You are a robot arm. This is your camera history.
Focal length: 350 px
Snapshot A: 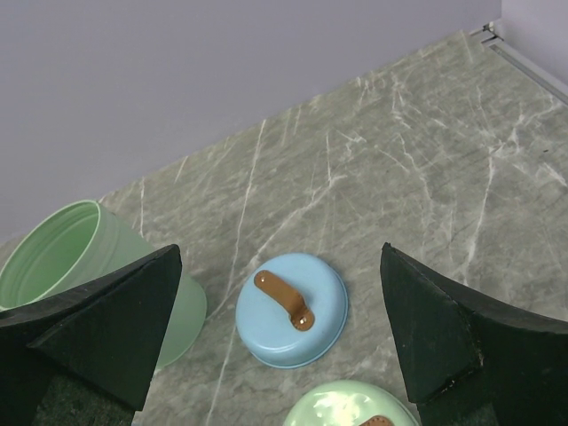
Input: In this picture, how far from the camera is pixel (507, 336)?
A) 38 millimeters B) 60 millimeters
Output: B
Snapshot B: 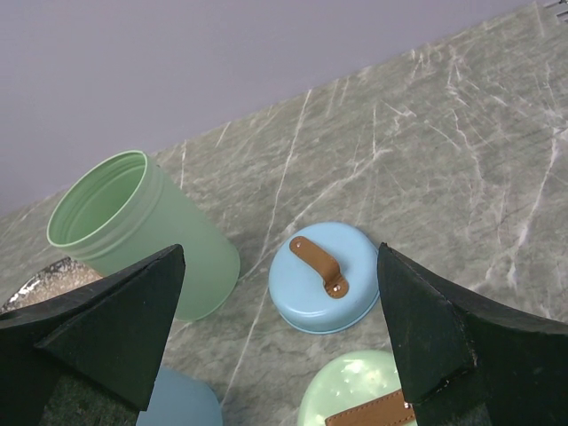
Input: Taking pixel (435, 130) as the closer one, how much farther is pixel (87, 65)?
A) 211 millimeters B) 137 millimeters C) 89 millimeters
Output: B
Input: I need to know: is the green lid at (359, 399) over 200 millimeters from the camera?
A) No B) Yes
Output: B
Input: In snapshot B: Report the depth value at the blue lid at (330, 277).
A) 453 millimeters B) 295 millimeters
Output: B
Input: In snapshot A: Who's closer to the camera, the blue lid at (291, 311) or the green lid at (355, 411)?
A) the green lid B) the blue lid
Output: A
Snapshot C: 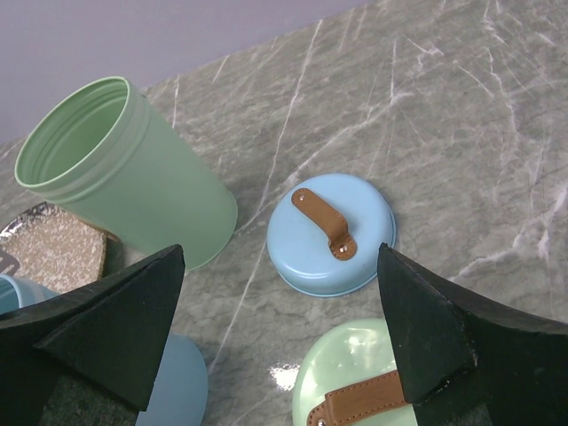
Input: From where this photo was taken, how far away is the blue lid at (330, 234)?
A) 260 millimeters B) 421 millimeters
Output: A
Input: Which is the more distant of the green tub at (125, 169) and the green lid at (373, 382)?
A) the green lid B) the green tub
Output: B
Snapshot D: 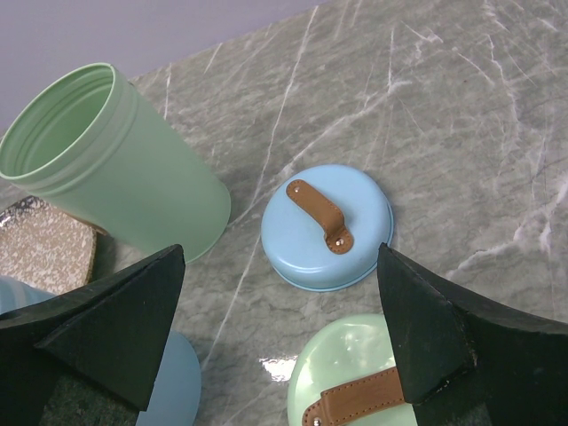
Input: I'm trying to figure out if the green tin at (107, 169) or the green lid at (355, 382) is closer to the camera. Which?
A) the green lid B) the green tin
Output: A
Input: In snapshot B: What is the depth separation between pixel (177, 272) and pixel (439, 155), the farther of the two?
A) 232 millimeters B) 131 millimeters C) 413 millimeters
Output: A
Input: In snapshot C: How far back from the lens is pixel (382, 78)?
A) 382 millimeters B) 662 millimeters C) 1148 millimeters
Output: A
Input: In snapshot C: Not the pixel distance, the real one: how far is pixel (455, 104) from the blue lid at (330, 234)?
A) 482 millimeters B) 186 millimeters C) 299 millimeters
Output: B
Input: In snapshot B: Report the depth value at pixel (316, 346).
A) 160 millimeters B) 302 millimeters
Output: B
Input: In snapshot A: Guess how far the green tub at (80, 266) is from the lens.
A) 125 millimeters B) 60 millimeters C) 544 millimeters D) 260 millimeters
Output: D
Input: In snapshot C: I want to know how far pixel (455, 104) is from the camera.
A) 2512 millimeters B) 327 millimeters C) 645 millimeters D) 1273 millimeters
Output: B
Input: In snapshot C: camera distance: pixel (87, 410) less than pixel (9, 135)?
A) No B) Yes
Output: B
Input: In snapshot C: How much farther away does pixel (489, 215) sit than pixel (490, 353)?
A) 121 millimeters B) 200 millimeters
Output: B
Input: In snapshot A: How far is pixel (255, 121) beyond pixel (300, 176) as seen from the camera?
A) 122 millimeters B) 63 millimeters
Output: A
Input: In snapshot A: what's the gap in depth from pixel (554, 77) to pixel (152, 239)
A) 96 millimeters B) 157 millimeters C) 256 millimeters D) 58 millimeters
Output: A
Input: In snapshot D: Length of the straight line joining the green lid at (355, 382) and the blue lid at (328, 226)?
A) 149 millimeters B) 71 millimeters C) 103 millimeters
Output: C
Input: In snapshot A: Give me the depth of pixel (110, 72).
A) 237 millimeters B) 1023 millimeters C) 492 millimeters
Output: C
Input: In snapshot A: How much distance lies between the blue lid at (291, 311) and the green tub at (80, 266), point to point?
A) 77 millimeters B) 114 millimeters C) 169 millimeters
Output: C
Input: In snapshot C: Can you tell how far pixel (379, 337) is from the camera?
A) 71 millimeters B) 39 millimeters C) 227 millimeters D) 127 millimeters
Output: C
